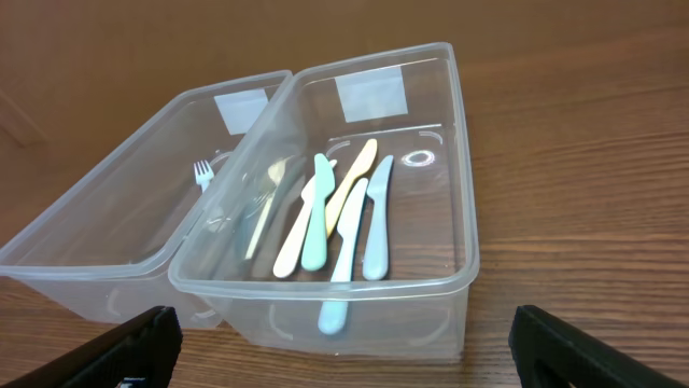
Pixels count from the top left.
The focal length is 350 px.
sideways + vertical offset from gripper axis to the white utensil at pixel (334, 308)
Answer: 0.4 cm to the left, 6.5 cm down
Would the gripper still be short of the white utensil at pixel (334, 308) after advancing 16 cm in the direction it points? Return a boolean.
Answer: False
